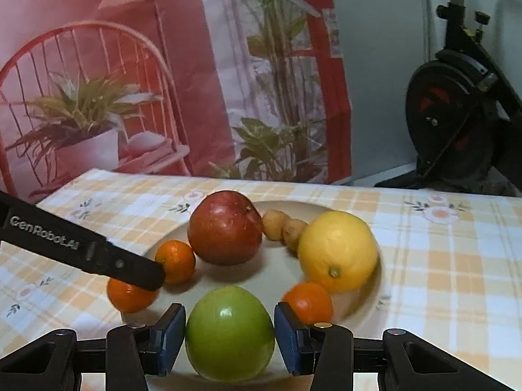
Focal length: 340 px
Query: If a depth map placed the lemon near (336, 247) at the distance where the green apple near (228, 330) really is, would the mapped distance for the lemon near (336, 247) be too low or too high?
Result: too low
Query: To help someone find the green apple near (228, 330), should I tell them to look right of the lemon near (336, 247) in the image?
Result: no
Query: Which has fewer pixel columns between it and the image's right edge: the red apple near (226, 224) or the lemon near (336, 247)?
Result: the lemon
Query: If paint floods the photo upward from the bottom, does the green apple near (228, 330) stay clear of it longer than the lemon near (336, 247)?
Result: no
